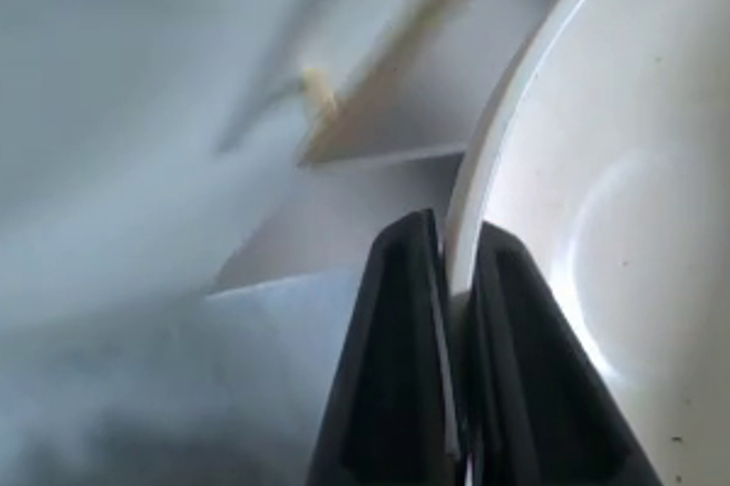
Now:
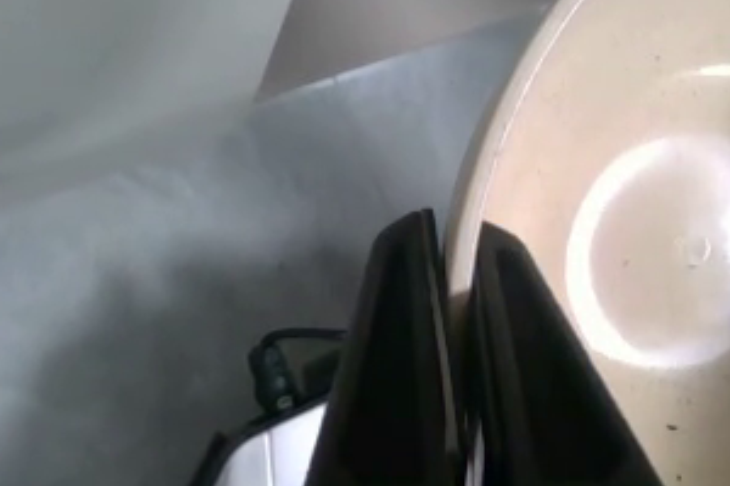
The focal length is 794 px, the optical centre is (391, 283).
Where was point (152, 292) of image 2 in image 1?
[75, 460]
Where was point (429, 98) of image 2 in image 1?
[335, 309]
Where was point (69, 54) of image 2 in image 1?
[97, 249]
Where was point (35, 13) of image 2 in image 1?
[96, 220]
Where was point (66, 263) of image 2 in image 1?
out of view
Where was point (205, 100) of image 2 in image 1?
[164, 293]
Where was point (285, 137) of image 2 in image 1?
[210, 331]
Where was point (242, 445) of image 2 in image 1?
out of view
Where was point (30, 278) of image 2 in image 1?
out of view
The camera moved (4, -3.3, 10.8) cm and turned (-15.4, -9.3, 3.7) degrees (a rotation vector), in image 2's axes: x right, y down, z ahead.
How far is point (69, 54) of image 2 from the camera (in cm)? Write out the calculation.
Same point in image 1: (97, 249)
Lens distortion: small
Without the rotation = (97, 249) rotated by (15.4, 9.3, -3.7) degrees = (219, 49)
Shift in x = 219 - 69 = 150 px
Pixels from centre = 219 - 391 = -172 px
Depth = (focal length · move right - pixels from centre · move ahead) / shift = (794 · 4 - (-172) · 10.8) / 150 = (3176 - (-1857.6)) / 150 = 5033.6 / 150 = 33.6 cm
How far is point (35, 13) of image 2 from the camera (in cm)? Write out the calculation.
Same point in image 1: (96, 220)
Lens distortion: small
Without the rotation = (96, 220) rotated by (15.4, 9.3, -3.7) degrees = (214, 19)
Shift in x = 214 - 35 = 179 px
Pixels from centre = 214 - 391 = -177 px
Depth = (focal length · move right - pixels from centre · move ahead) / shift = (794 · 4 - (-177) · 10.8) / 179 = (3176 - (-1911.6)) / 179 = 5087.6 / 179 = 28.4 cm
